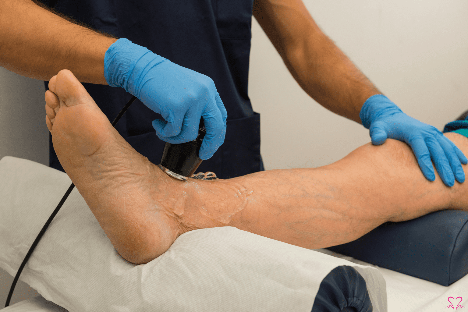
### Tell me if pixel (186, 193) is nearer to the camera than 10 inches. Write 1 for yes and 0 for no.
0

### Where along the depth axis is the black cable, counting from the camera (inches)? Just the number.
21.7

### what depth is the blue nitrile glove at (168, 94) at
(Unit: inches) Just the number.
20.9

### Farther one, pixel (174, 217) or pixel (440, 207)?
pixel (440, 207)

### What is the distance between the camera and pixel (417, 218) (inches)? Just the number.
28.0

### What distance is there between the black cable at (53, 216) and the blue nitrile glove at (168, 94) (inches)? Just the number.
8.0

